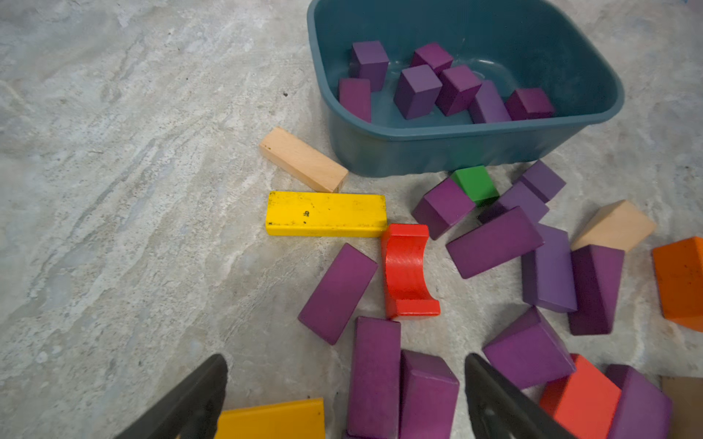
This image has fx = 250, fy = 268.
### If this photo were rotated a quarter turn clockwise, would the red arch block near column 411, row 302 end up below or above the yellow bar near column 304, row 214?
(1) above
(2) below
(2) below

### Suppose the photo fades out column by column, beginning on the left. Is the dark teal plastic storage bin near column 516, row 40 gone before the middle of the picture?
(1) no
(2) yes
(1) no

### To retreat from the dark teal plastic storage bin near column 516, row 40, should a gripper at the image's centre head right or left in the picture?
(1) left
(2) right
(1) left

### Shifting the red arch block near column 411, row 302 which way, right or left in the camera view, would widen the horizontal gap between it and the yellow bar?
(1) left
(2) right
(2) right

